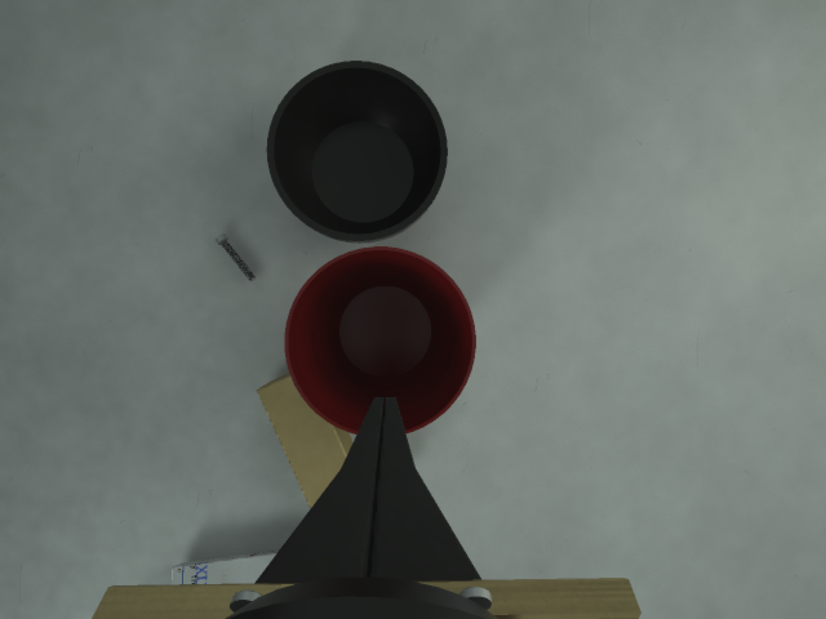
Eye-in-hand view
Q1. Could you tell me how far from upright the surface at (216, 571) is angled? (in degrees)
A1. about 70°

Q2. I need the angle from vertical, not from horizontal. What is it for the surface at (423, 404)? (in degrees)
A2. about 3°

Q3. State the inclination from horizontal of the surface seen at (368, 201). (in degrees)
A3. about 0°

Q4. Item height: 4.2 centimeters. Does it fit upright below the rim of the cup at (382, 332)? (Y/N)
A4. Y

